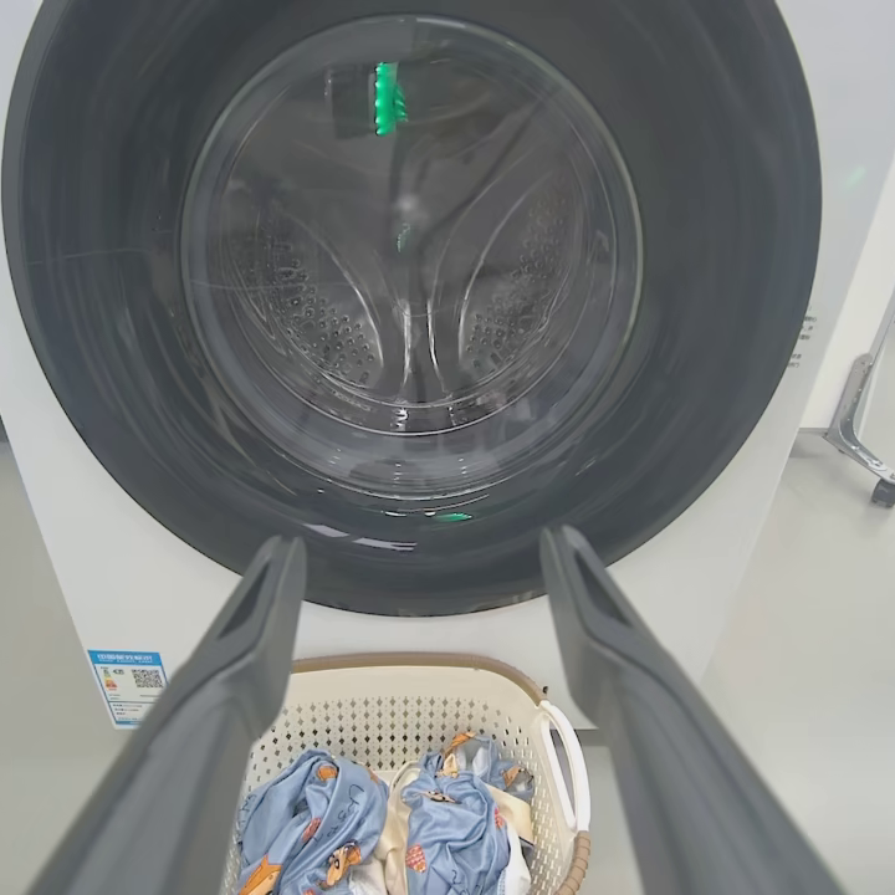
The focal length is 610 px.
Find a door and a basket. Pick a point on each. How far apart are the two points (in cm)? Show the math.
Door: pixel (112, 312), depth ≈ 36.9 cm
Basket: pixel (361, 721), depth ≈ 56.0 cm
Offset in the image plane ≈ 35.5 cm
Depth offset = 56.0 - 36.9 = 19.1 cm
Total distance = sqrt(offset in the image plane^2 + depth offset^2) = sqrt(35.5^2 + 19.1^2) = 40.3 cm
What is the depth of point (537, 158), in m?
0.375
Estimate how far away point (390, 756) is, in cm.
58.2
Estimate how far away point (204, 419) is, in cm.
42.0
